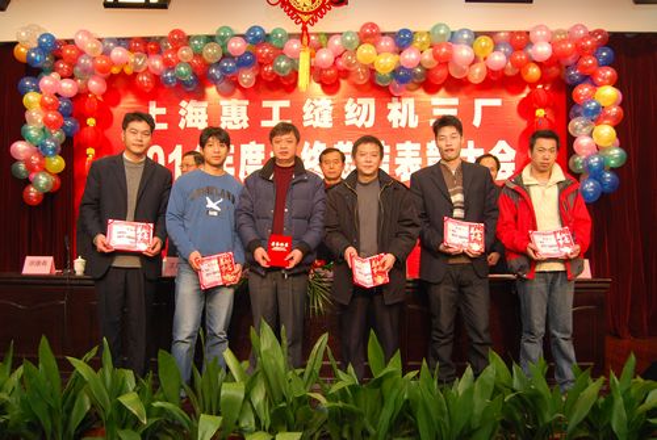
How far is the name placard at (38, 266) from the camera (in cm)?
385.0
